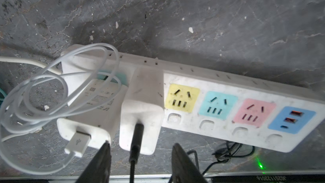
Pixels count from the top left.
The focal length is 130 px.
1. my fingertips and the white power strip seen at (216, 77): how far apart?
About 0.108 meters
